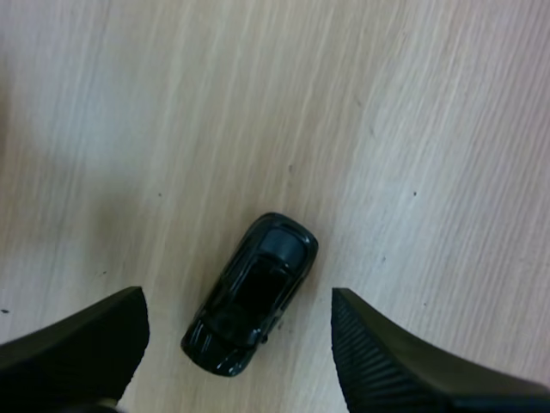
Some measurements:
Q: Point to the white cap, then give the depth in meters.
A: white cap not found
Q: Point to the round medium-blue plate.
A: not in frame
Q: At which pixel can you see the car, and how far away, in meters?
A: (251, 295), 0.120 meters
